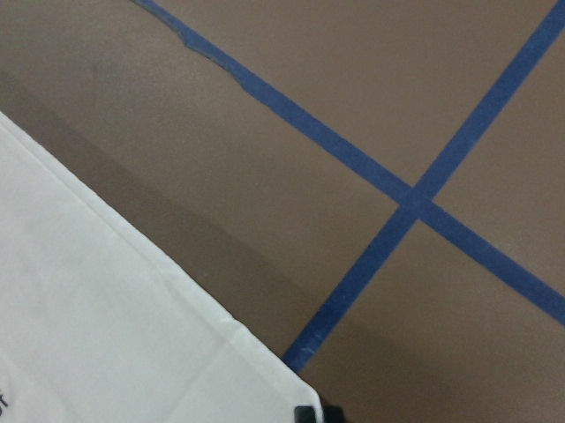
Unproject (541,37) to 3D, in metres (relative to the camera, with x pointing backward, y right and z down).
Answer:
(-0.193, 0.122, -0.082)

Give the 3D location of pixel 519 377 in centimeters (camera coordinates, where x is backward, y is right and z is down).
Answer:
(-17.0, 9.9, 7.0)

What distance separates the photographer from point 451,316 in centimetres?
17.7

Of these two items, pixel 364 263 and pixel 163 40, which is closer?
pixel 364 263

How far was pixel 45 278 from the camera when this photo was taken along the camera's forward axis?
19.2 cm

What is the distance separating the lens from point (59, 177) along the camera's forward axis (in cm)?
20.6

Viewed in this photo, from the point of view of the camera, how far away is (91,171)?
0.688ft

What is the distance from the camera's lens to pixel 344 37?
20.5 centimetres

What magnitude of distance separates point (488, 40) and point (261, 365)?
0.600 ft

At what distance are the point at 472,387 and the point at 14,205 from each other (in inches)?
9.00

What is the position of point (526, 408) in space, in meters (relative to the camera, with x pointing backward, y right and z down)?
(-0.168, 0.100, 0.082)

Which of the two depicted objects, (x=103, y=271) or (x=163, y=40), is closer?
(x=103, y=271)

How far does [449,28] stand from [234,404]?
0.199 metres

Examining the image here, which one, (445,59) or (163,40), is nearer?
(445,59)

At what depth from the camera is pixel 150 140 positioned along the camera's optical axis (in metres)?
0.208

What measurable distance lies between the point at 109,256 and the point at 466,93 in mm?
183

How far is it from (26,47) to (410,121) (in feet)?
0.698

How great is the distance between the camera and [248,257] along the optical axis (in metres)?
0.192

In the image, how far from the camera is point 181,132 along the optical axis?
207 millimetres

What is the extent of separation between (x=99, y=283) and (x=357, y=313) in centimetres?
11.7

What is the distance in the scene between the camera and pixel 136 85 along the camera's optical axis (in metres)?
0.215
